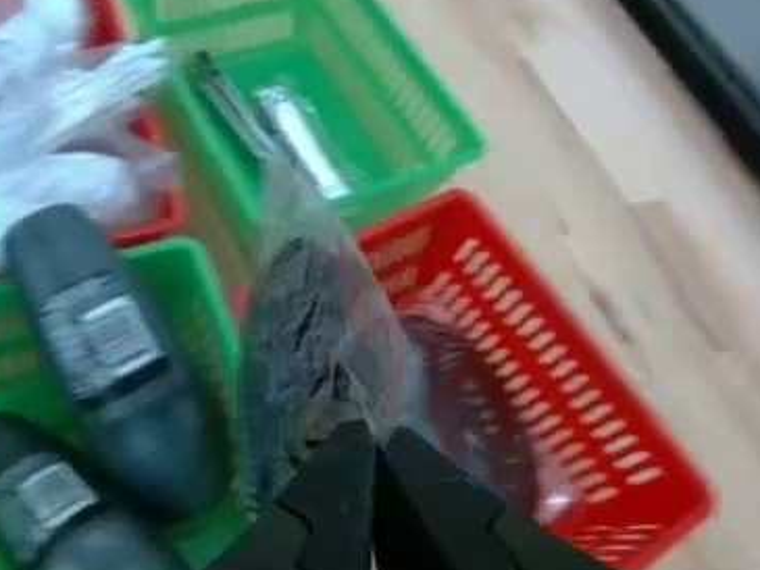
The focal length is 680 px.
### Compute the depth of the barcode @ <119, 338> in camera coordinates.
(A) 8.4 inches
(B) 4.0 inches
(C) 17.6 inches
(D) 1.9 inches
(A) 8.4 inches

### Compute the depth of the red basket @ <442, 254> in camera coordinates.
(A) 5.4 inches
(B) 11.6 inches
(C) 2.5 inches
(B) 11.6 inches

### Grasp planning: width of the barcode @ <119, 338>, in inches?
0.7 inches

